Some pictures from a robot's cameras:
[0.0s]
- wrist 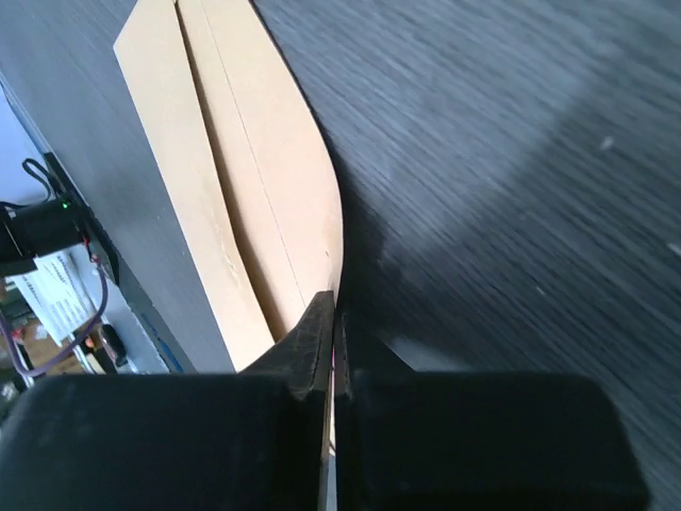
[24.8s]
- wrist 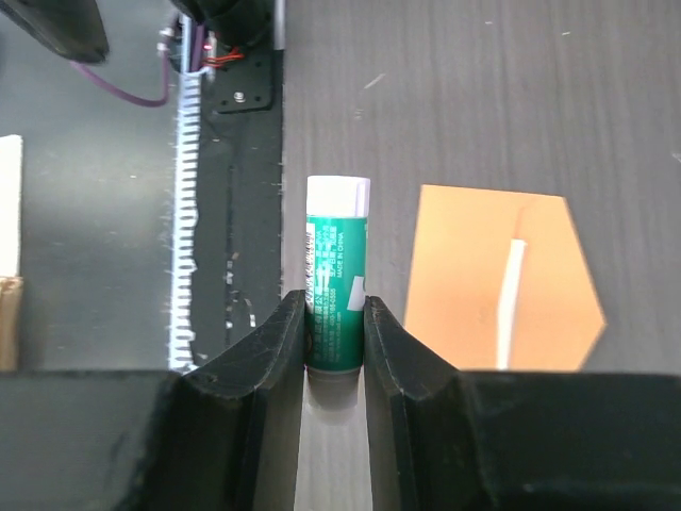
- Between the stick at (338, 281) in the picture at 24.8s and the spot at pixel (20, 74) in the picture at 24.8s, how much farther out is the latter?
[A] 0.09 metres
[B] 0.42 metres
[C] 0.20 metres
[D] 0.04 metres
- [B]
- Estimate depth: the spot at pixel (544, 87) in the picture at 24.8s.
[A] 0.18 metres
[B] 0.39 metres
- [B]
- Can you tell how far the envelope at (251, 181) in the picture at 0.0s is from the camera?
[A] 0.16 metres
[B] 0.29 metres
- [A]
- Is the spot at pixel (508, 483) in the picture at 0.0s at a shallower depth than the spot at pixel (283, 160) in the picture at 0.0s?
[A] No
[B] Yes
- [B]
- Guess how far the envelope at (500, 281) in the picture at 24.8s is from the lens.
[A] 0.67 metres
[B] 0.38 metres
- [B]
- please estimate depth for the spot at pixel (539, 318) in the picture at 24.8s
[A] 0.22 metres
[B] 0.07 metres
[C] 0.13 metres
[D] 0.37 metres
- [D]
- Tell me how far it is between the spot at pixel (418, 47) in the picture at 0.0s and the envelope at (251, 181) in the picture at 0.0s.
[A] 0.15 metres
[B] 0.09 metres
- [B]
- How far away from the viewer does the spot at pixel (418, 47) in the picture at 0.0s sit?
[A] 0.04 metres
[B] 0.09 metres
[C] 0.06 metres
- [B]
